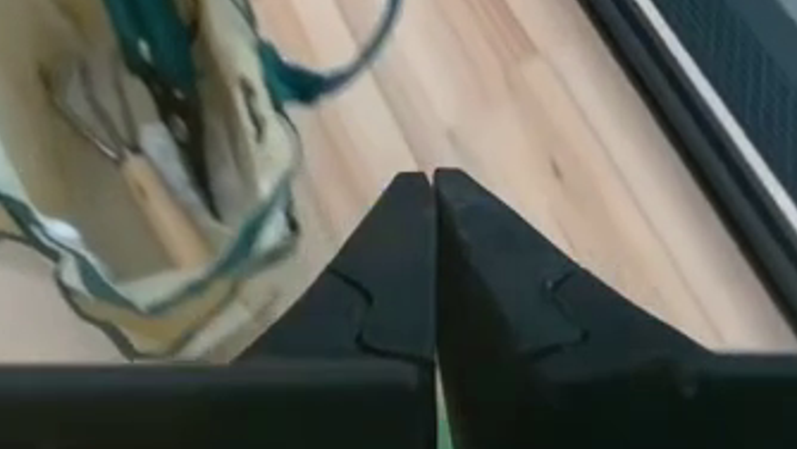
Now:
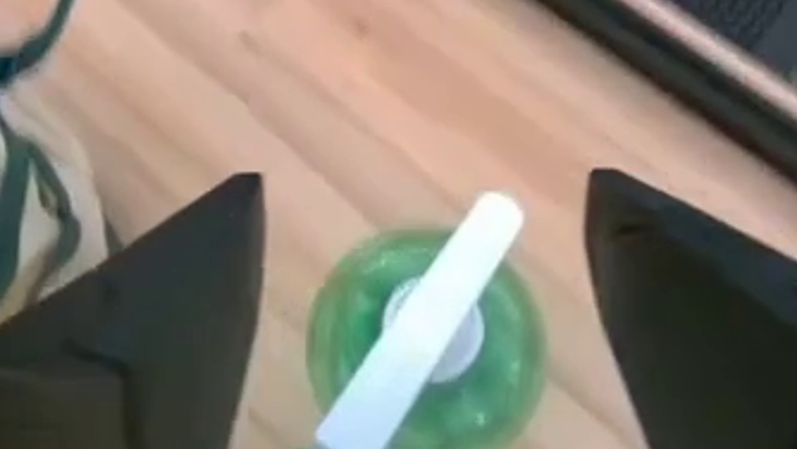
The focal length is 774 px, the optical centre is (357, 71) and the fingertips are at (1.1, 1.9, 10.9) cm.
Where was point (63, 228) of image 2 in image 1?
[289, 238]
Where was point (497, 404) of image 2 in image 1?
out of view
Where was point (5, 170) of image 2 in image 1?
[282, 174]
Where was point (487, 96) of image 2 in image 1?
[645, 283]
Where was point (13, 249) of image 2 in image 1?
[255, 236]
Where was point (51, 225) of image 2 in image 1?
[283, 232]
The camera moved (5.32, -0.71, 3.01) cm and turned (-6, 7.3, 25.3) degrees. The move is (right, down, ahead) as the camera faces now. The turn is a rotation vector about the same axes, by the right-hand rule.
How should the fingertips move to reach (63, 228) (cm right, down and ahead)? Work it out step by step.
In image 1: (289, 238)
Lens distortion: small
With the camera's turn undone = (289, 238) rotated by (6, -7.3, -25.3) degrees = (254, 193)
Parallax in x = 254 - 63 = 191 px
Pixels from centre = 254 - 357 = -103 px
Depth = (focal length * move right - pixels from centre * move ahead) / parallax = (774 * 5.32 - (-103) * 3.01) / 191 = (4117.68 - (-310.03)) / 191 = 4427.71 / 191 = 23.2 cm
Right of the camera = (x - centre x) * depth / focal length = (63 - 357) * 23.2 / 774 = -8.8 cm
Down from the camera = (y - centre y) * depth / focal length = (228 - 71) * 23.2 / 774 = 4.7 cm
From the fingertips = (right, down, depth) - fingertips = (-8.8, 4.7, 23.2) - (1.1, 1.9, 10.9) = (-9.9, 2.8, 12.3) cm
Between the fingers? no
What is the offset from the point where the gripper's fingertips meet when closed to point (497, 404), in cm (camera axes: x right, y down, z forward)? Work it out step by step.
In image 1: out of view, so can't triangulate
Depth: about 27.3 cm
Right of the camera = (x - centre x) * depth / focal length = (497 - 357) * 27.3 / 774 = 4.9 cm
Down from the camera = (y - centre y) * depth / focal length = (404 - 71) * 27.3 / 774 = 11.7 cm
From the fingertips = (right, down, depth) - fingertips = (4.9, 11.7, 27.3) - (1.1, 1.9, 10.9) = (3.8, 9.8, 16.4) cm
Between the fingers? no
